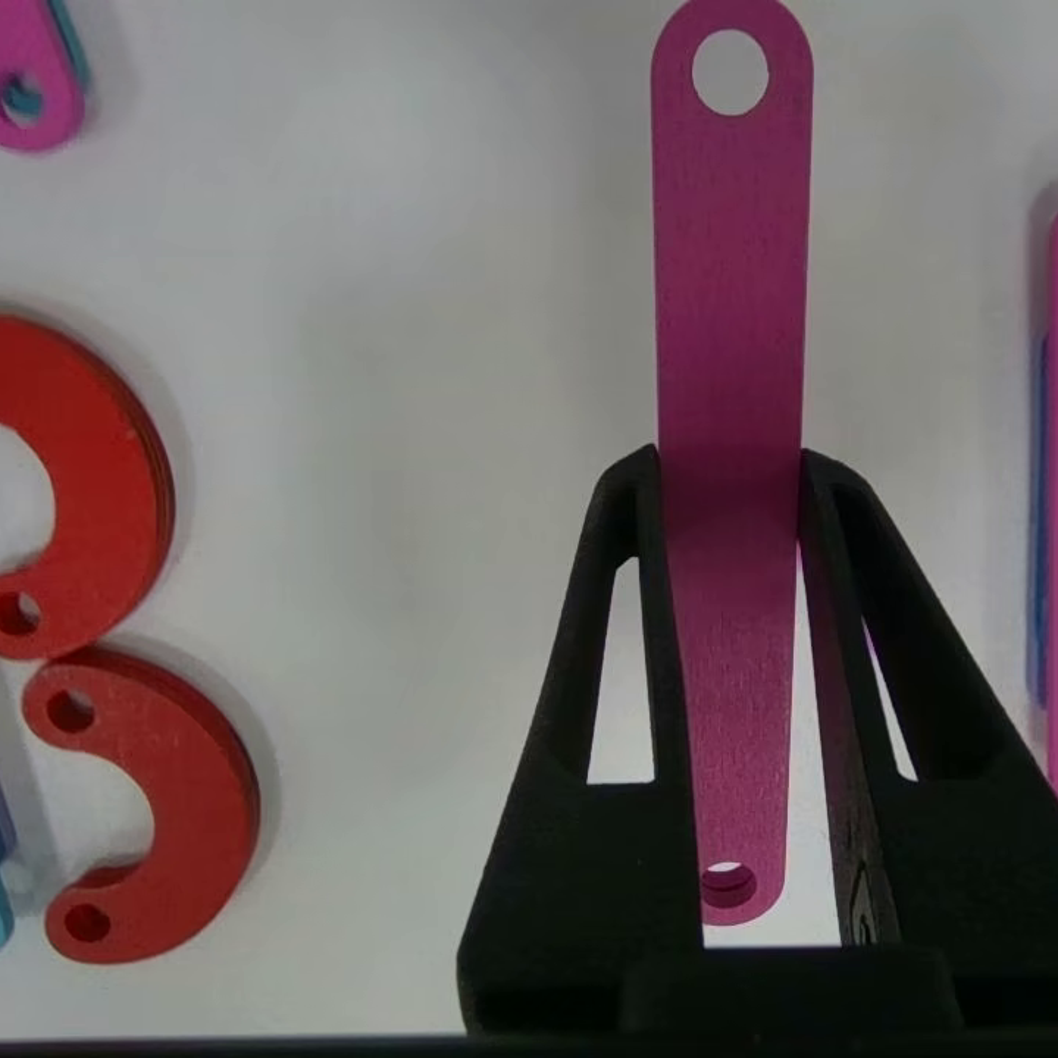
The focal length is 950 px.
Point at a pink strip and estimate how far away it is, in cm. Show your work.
Position in the image: (714, 516)
Opposite edges: (663, 462), (798, 462)
Span in pixels = 798 − 663 = 135 px
True span ≈ 1.8 cm
Distance = focal length × true span ÷ span in pixels = 950 × 1.8 ÷ 135 = 12.7 cm
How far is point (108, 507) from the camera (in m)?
0.187
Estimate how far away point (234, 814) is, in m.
0.202
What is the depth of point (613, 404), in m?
0.194
